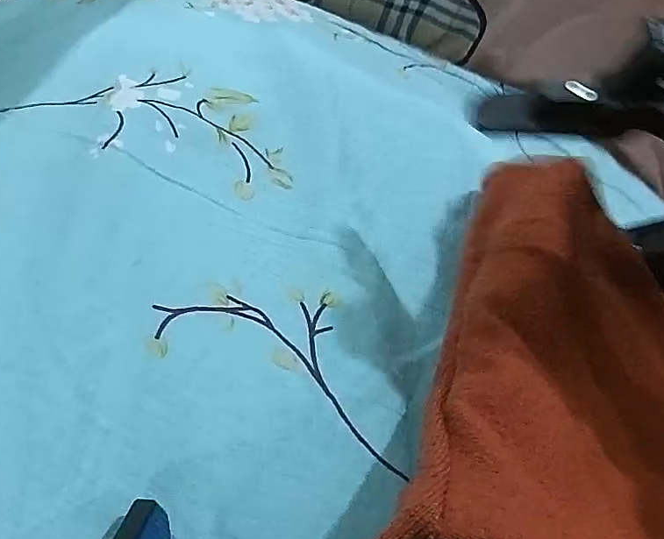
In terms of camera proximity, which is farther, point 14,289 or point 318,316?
point 318,316

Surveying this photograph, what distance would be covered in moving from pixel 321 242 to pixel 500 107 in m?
0.091

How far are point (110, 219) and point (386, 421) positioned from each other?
0.113 m

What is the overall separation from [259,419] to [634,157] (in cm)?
42.9

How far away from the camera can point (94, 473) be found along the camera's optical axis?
0.107 meters

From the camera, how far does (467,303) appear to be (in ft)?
0.560

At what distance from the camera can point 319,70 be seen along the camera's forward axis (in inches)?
12.63

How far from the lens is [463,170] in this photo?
0.972 feet

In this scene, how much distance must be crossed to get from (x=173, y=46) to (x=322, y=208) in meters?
0.153

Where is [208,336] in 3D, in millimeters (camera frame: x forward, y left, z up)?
(152, 36, -19)

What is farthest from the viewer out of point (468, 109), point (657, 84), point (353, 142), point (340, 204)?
point (468, 109)

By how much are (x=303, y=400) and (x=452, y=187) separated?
167 millimetres

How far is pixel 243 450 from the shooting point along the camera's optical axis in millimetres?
129

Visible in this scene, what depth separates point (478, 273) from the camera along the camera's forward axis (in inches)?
7.31

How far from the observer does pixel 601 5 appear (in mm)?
363

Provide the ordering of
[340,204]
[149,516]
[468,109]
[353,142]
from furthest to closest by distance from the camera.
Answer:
[468,109], [353,142], [340,204], [149,516]

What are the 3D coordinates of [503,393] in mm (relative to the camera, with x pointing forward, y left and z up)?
(142, -48, -33)

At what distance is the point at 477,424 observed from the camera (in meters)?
0.128

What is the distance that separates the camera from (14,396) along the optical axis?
11.2 centimetres

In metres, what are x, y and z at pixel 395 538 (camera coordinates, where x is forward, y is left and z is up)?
(0.101, -0.014, -0.055)

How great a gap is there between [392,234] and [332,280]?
0.155 feet

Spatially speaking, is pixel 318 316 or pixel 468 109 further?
pixel 468 109

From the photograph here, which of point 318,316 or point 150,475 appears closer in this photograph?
point 150,475
